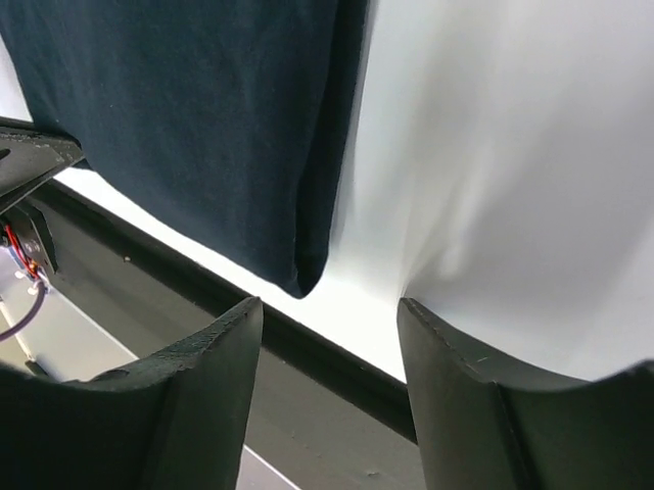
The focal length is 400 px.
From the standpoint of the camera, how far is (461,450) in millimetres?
86

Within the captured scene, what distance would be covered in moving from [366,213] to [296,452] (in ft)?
0.62

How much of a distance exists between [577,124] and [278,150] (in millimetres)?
92

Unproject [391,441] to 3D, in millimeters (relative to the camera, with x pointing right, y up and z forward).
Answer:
(28, -91, 196)

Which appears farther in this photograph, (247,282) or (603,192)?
(247,282)

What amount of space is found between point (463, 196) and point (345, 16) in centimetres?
6.6

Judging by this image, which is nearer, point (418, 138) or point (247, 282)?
point (418, 138)

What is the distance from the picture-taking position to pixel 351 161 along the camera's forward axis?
0.15 m

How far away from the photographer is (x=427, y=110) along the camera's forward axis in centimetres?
12.4

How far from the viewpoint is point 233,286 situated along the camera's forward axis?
0.773ft

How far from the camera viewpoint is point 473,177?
12.6cm

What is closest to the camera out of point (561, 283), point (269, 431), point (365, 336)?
point (561, 283)

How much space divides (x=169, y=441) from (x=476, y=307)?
11.4 centimetres

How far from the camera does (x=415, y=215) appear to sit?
5.72 inches

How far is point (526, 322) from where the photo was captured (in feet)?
0.46

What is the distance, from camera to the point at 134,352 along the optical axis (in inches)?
15.18

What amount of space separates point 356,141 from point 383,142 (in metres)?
0.01

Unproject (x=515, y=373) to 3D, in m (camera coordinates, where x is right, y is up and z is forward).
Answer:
(0.034, -0.022, 0.075)

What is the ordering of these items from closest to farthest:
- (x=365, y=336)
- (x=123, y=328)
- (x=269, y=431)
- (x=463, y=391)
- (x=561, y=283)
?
(x=463, y=391) < (x=561, y=283) < (x=365, y=336) < (x=269, y=431) < (x=123, y=328)

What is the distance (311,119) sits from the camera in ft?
0.43

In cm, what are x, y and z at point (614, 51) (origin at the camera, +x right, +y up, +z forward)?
(6.6, 4.9, 9.3)

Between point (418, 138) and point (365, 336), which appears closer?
point (418, 138)

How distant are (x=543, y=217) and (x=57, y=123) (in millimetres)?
277
